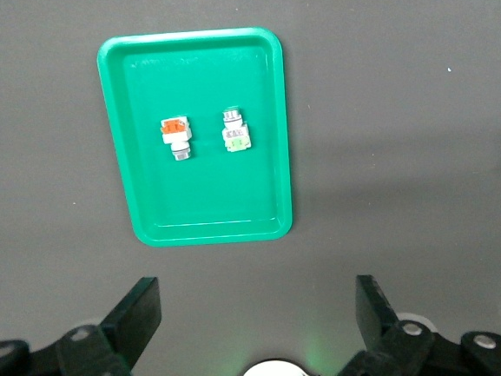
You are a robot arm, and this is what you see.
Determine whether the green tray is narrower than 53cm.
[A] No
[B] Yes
B
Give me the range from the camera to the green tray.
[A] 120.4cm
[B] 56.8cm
B
